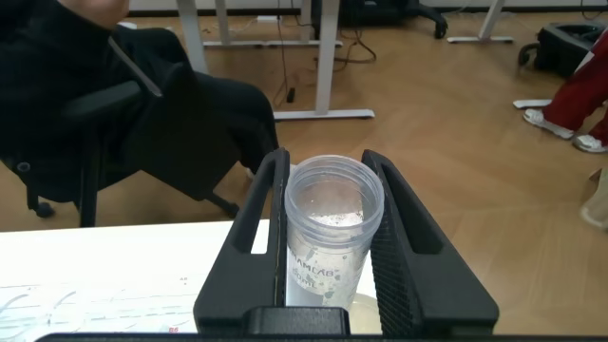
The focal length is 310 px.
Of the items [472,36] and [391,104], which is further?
[472,36]

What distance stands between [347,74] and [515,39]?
158.8 centimetres

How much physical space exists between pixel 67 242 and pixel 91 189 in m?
0.43

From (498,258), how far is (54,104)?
1.39 m

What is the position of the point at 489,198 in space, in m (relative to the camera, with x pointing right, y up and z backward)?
(0.818, -0.103, -1.331)

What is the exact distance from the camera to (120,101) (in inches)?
24.98

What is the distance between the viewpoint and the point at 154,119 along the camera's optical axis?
701 mm

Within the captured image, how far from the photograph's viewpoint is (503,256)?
1.14m

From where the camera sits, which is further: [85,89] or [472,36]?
[472,36]

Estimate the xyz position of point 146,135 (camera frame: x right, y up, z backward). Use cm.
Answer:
(-36.0, 9.1, -71.4)

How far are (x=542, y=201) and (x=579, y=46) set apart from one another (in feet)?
4.00

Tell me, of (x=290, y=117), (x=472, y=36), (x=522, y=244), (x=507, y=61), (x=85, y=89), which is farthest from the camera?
(x=472, y=36)

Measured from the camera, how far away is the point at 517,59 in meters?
2.26

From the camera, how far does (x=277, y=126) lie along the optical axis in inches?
64.76

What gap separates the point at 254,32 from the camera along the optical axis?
2.53 m

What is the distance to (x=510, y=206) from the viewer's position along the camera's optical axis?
4.260 ft

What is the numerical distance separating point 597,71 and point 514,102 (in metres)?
0.44

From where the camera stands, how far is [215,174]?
0.96 metres

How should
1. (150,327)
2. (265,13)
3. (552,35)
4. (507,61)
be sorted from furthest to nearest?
(265,13) → (507,61) → (552,35) → (150,327)

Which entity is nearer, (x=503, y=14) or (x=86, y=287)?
(x=86, y=287)

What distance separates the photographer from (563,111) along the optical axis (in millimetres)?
1572

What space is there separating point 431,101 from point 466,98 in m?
0.23

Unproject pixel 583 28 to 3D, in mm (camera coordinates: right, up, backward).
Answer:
(1941, 1000, -2102)
